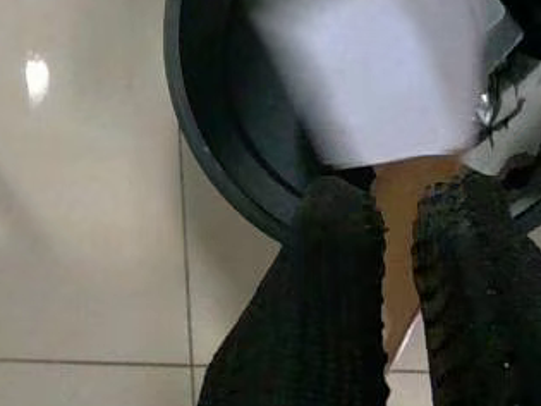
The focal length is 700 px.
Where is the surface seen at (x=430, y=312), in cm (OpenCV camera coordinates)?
(1.8, 1.2, 7.8)

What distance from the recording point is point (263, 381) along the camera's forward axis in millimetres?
65

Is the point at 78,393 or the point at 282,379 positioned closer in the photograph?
the point at 282,379

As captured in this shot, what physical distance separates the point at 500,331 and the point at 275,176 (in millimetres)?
375

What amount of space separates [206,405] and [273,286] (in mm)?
14

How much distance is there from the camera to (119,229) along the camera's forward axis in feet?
2.384

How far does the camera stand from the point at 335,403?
62 mm

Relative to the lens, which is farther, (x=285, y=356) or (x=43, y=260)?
(x=43, y=260)

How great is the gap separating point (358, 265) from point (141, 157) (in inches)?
25.75

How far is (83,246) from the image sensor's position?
74.6cm

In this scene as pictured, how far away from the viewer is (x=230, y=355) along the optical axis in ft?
0.234

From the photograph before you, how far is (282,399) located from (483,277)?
0.025m

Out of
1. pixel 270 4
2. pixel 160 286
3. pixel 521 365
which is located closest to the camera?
pixel 521 365

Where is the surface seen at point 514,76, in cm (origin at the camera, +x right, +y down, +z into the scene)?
(19.0, -9.8, 51.5)

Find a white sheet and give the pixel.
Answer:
(382, 38)

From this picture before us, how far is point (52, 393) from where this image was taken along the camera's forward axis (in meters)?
0.777

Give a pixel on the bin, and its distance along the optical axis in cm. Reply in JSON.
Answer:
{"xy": [198, 2], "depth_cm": 40.6}

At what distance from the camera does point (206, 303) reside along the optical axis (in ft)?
2.271

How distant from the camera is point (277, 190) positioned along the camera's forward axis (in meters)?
0.424
